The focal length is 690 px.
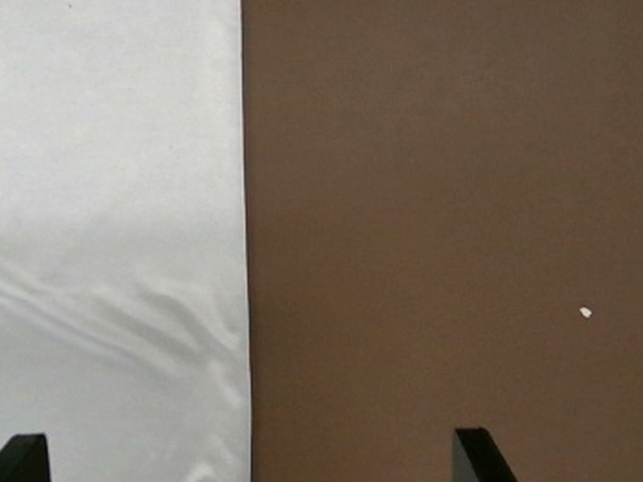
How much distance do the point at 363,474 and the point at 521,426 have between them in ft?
0.424

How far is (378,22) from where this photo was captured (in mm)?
489

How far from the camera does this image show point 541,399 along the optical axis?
1.788ft

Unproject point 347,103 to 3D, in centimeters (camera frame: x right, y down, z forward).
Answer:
(1.8, -10.2, 49.8)

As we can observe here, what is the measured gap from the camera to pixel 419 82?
0.498 m

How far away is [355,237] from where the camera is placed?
20.38 inches

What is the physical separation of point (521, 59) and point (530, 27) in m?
0.024

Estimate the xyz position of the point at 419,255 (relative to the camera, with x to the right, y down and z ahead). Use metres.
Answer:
(0.073, 0.010, 0.522)

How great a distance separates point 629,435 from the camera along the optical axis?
0.554 m

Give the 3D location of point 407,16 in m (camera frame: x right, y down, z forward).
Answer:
(0.062, -0.164, 0.489)

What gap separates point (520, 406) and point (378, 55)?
0.291m

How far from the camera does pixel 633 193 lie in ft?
1.709

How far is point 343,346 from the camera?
531 millimetres

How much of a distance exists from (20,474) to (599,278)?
0.481 metres

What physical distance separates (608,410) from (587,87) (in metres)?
0.251

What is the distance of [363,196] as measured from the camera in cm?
51.2

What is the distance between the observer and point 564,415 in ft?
1.797

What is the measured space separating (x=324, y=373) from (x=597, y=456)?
22.6 centimetres
